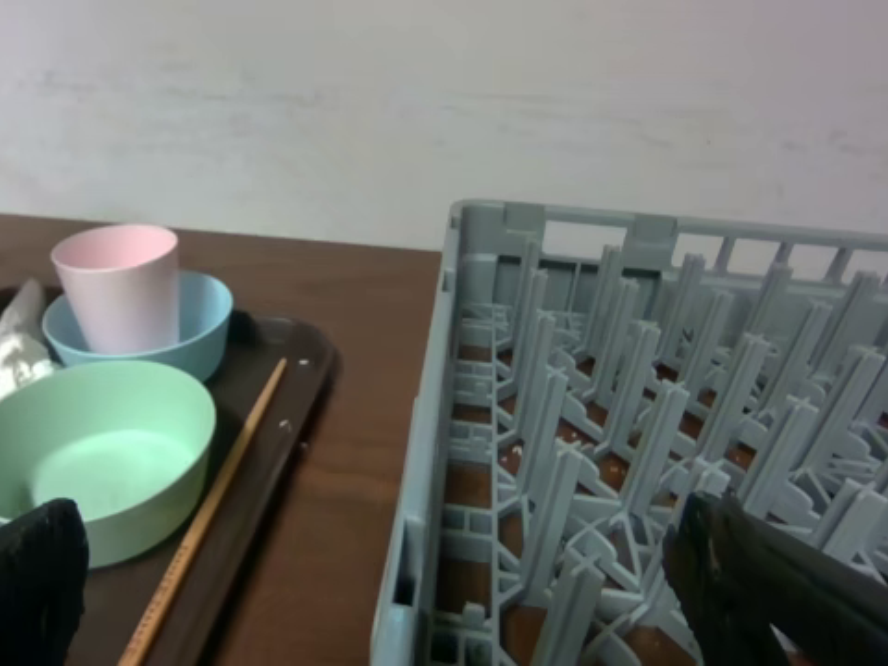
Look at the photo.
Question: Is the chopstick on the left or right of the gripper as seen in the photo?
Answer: left

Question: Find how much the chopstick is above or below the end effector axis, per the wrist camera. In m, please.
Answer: 0.14 m down

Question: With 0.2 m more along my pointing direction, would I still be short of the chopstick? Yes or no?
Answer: no

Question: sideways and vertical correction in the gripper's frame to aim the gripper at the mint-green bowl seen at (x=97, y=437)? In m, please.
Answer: 0.16 m left, then 0.12 m down

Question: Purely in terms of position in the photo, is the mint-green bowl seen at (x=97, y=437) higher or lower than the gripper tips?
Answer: higher

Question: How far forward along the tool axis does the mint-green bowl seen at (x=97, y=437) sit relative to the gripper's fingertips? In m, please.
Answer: 0.21 m

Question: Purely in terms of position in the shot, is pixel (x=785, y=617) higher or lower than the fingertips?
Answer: lower

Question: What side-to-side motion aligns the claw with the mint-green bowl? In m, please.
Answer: 0.16 m left

